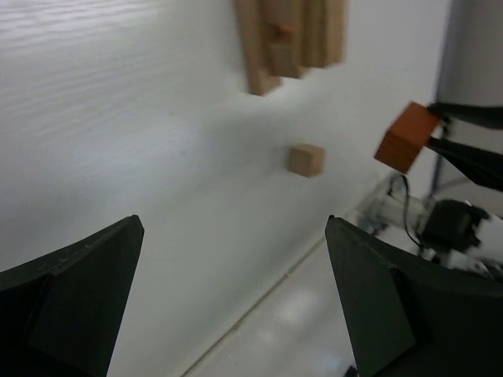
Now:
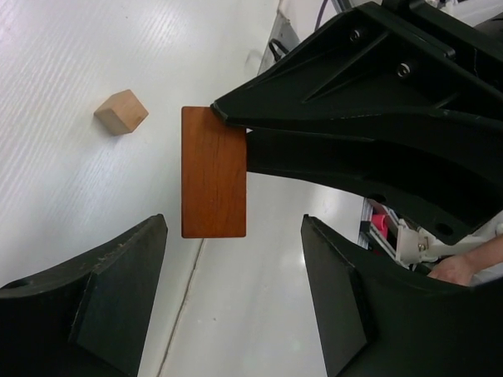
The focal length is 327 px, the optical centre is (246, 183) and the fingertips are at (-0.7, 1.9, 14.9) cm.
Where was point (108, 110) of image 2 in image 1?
[306, 153]
